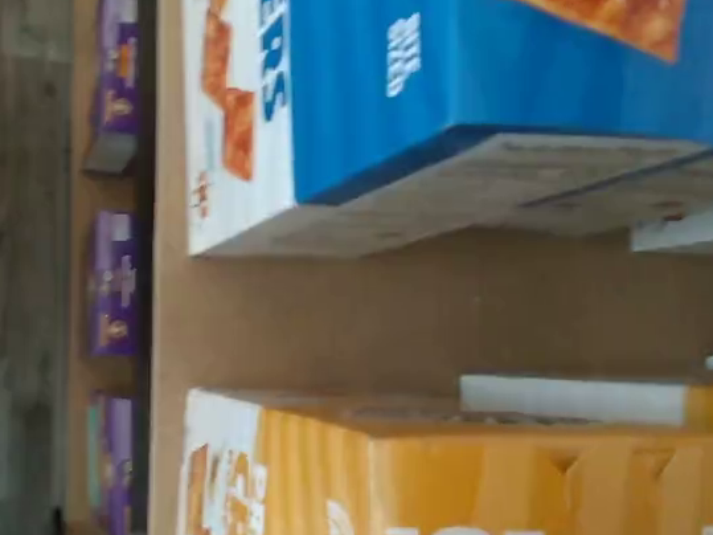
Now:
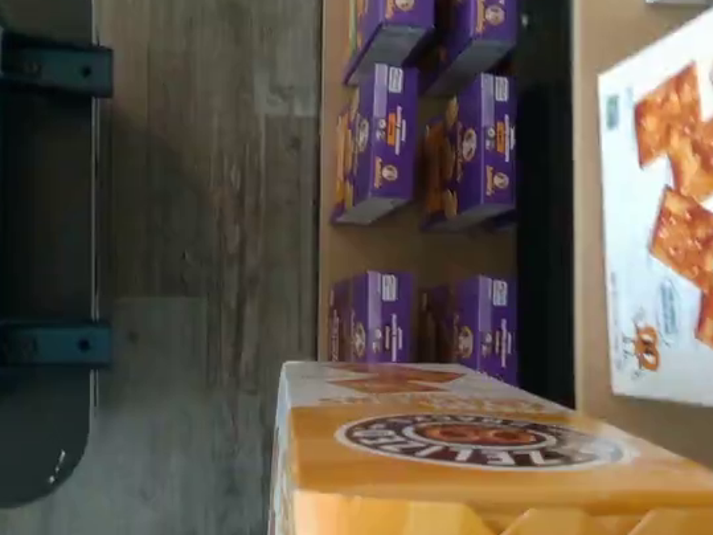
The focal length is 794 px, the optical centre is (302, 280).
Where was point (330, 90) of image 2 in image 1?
[81, 32]
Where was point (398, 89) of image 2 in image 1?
[130, 20]
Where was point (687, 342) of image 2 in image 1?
[217, 174]
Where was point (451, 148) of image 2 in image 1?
hidden
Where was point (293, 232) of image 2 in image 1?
[46, 184]
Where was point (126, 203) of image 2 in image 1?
out of view
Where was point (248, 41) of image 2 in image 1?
out of view
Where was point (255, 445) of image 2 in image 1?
[2, 412]
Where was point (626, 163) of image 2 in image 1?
[189, 1]
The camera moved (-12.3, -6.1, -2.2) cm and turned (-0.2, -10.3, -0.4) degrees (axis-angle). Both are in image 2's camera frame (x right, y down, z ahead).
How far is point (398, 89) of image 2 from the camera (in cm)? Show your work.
Match in image 1: (130, 20)
Lens distortion: small
Corrected for the turn = (130, 20) rotated by (0.2, 10.3, 0.4) degrees = (277, 22)
Shift in x = 277 − 398 = -121 px
Pixels from centre = 277 − 302 = -25 px
Depth = (focal length × move right − pixels from centre × move ahead) ÷ shift = (794 × (-12.3) − (-25) × (-2.2)) ÷ (-121) = (-9766.2 − 55) ÷ (-121) = -9821.2 ÷ (-121) = 81.2 cm
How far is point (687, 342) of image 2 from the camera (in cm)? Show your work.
Match in image 1: (217, 174)
Lens distortion: small
Corrected for the turn = (217, 174) rotated by (0.2, 10.3, 0.4) degrees = (361, 171)
Shift in x = 361 − 687 = -326 px
Pixels from centre = 361 − 302 = 59 px
Depth = (focal length × move right − pixels from centre × move ahead) ÷ shift = (794 × (-12.3) − 59 × (-2.2)) ÷ (-326) = (-9766.2 − (-129.8)) ÷ (-326) = -9636.4 ÷ (-326) = 29.6 cm
